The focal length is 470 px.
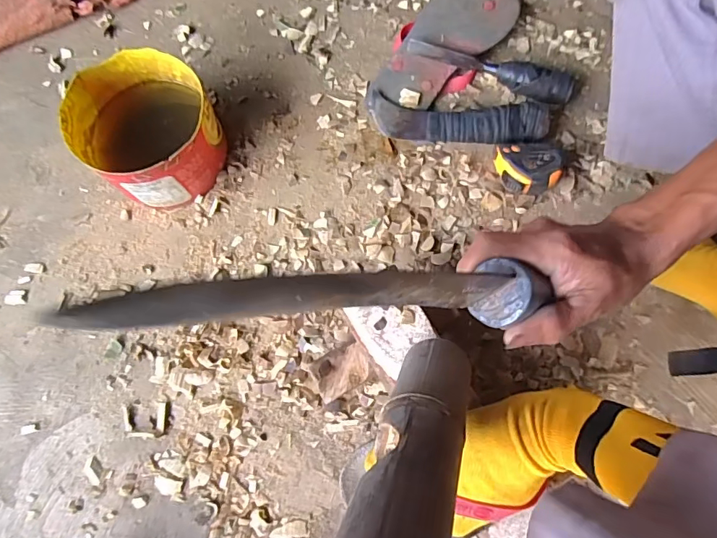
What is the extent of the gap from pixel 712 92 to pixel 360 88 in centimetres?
37.0

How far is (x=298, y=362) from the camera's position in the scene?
52.0 cm

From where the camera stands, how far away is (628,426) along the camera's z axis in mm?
308

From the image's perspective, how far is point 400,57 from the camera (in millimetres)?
589

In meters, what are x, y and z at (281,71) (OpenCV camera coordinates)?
(-0.099, -0.255, 0.613)

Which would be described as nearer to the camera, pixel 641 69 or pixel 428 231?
pixel 641 69

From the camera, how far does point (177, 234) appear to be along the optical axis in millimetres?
563

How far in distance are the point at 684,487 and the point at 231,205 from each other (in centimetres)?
49.3

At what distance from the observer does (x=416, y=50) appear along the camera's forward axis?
22.85 inches

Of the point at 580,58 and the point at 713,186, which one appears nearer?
the point at 713,186

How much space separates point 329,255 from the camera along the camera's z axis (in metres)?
0.55

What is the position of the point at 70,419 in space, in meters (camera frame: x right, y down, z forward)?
(-0.310, 0.161, 0.511)

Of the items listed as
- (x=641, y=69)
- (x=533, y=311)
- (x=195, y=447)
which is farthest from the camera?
(x=195, y=447)

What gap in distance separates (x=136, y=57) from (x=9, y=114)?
0.22 metres

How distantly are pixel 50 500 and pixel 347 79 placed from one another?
0.58m

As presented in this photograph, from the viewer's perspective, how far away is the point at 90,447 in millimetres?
503

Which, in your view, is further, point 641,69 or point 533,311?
point 641,69

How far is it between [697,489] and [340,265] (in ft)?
1.26

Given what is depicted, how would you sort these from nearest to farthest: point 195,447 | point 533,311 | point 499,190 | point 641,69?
1. point 533,311
2. point 641,69
3. point 195,447
4. point 499,190

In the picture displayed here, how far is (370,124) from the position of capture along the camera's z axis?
587 millimetres

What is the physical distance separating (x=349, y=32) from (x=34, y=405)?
581mm

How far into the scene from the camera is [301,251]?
1.814 ft

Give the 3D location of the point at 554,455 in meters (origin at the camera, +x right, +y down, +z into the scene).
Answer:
(0.148, 0.141, 0.359)
